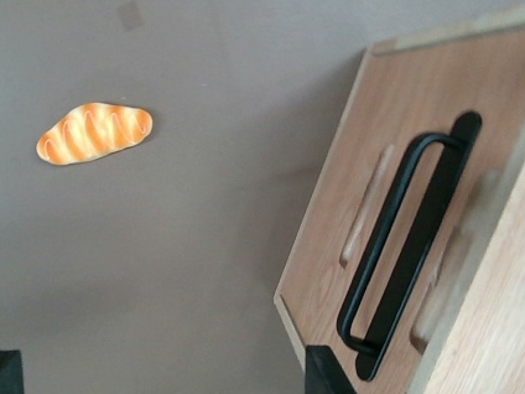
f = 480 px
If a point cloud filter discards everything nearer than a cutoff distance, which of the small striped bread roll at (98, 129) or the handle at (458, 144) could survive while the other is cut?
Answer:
The small striped bread roll.
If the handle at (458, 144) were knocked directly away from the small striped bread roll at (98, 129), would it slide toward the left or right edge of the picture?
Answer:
Right.
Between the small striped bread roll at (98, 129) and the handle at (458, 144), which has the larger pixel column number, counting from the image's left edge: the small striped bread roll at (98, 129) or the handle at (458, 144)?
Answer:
The handle.
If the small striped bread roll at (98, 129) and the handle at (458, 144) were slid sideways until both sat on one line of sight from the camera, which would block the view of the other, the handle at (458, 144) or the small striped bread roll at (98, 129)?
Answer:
The handle.
